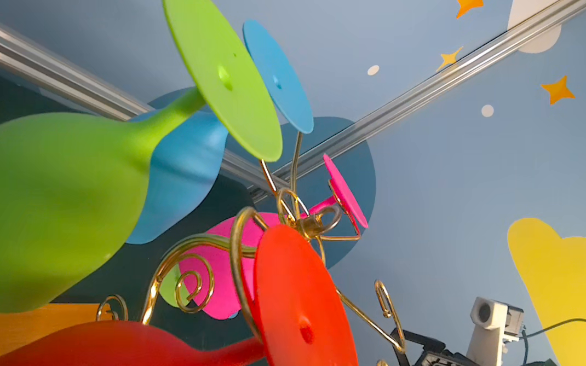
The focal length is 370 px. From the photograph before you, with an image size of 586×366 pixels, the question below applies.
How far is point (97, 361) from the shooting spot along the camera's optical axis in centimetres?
13.8

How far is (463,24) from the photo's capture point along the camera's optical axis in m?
0.726

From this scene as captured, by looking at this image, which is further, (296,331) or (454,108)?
(454,108)

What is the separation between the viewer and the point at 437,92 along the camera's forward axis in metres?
0.846

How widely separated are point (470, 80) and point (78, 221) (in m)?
0.855

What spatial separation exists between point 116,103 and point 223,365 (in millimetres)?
478

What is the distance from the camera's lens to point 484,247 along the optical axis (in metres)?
0.745

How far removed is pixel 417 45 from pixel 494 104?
226 millimetres

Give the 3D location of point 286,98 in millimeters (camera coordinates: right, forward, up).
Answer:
(-3, 254, 49)

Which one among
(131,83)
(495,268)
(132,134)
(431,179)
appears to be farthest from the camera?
(431,179)

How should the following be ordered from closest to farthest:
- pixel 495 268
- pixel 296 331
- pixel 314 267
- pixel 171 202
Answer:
pixel 296 331 → pixel 314 267 → pixel 171 202 → pixel 495 268

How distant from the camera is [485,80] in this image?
81.8 centimetres

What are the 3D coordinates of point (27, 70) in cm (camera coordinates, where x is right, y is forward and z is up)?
(-28.9, 44.6, 11.1)

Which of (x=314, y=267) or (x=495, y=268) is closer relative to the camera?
(x=314, y=267)

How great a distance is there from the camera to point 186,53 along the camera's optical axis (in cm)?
13.4

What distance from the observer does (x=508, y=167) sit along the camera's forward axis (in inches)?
29.92

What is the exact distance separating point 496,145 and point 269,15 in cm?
53.6

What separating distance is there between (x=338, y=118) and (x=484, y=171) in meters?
0.338

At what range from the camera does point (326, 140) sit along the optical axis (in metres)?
0.931

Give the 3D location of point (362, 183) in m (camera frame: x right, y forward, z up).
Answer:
(0.171, 0.892, -0.009)

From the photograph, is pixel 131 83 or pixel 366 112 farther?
pixel 366 112

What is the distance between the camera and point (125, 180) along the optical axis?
0.175 m

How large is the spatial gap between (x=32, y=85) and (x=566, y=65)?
92.1 cm
